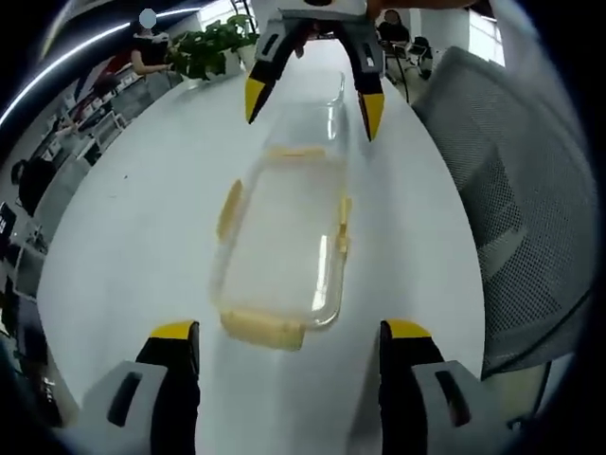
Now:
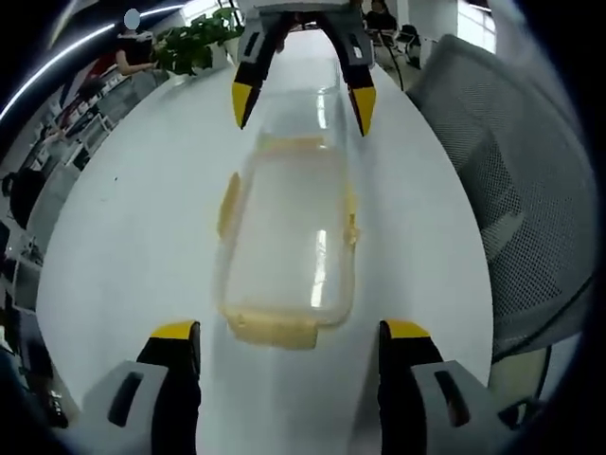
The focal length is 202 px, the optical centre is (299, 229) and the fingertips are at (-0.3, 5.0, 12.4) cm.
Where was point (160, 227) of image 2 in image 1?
[164, 225]
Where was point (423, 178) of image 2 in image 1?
[422, 190]
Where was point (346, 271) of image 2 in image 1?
[335, 277]
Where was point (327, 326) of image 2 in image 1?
[314, 329]
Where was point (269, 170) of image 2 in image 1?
[272, 178]
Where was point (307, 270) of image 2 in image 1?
[301, 274]
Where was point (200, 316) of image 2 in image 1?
[199, 316]
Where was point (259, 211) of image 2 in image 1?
[260, 218]
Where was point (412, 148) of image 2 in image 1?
[413, 160]
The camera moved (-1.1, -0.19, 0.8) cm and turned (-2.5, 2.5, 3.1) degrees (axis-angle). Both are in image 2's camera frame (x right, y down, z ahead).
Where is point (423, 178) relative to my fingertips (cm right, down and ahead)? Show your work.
Match in image 1: (422, 190)
Lens distortion: too large to triangulate
Depth by eye ≈ 18.0 cm
Right of the camera ≈ 13.2 cm
Down from the camera ≈ -5.4 cm
Offset = (right, down, depth) − fingertips = (13.2, -5.4, 18.0) − (-0.3, 5.0, 12.4) = (13.5, -10.4, 5.6) cm
Would the fingertips close on that exact spot? no
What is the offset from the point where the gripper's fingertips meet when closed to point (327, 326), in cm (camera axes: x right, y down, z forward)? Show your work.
Match in image 1: (314, 329)
Lens distortion: small
With the camera's turn undone = (314, 329) rotated by (2.5, -2.5, -3.1) degrees = (310, 317)
Shift in x = 310 − 327 = -17 px
Pixels from centre = 310 − 299 = 11 px
Depth = (focal length × move right − pixels from centre × move ahead) / shift = (202 × (-1.1) − 11 × 0.8) / (-17) = (-222.2 − 8.8) / (-17) = -231 / (-17) = 13.6 cm
Right of the camera ≈ 2.0 cm
Down from the camera ≈ 7.2 cm
Offset = (right, down, depth) − fingertips = (2.0, 7.2, 13.6) − (-0.3, 5.0, 12.4) = (2.3, 2.2, 1.2) cm
Would the fingertips close on that exact spot? no
